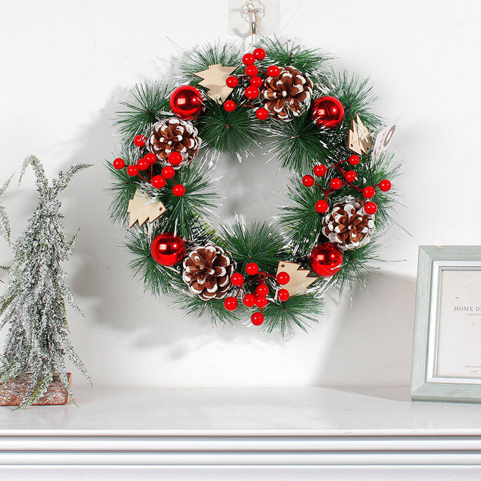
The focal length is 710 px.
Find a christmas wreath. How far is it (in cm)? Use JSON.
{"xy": [300, 145], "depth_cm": 77.5}
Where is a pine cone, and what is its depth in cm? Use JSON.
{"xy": [208, 272], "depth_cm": 72.1}
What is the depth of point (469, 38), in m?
0.825
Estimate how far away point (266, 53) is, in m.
0.769
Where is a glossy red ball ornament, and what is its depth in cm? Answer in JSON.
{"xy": [168, 249], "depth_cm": 72.6}
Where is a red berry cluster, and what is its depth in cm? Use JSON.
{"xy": [343, 182], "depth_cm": 76.1}
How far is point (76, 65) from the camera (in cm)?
82.8
